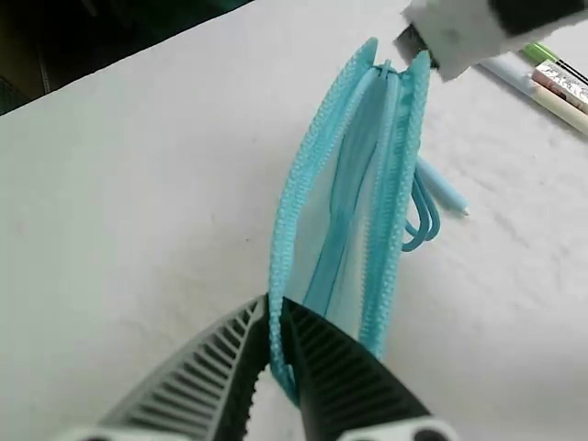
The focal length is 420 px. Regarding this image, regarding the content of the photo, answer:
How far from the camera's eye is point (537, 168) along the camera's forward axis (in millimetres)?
295

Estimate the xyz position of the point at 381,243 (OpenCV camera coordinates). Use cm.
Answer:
(3.0, 0.9, 12.9)

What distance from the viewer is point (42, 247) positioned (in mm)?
338

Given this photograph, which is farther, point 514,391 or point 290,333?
point 514,391

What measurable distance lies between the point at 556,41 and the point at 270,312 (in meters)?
0.329

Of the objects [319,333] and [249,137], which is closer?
[319,333]

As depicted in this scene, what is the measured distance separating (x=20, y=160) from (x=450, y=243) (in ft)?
1.170

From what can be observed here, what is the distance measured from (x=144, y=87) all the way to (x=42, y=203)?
0.129 metres

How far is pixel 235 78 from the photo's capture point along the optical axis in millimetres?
352

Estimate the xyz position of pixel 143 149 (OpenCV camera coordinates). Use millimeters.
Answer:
(-117, -55, 347)

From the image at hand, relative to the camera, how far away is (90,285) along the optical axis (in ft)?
1.060

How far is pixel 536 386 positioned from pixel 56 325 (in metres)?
0.330

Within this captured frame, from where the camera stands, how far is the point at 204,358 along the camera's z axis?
0.097 m

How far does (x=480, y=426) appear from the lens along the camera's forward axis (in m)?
0.248

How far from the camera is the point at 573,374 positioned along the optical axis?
0.817ft

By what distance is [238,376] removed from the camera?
9.4 centimetres
